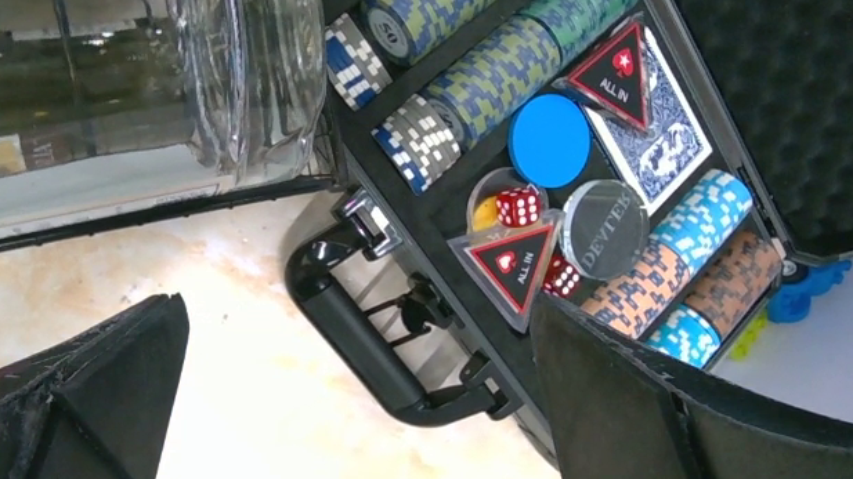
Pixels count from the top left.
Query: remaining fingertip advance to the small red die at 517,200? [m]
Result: Approx. 0.129 m.
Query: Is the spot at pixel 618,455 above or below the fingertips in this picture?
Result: The spot at pixel 618,455 appears below the fingertips in the picture.
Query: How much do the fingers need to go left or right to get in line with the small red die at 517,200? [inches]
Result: About 3.2 in to the right.
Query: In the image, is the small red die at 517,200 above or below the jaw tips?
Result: In the image, the small red die at 517,200 is above the jaw tips.
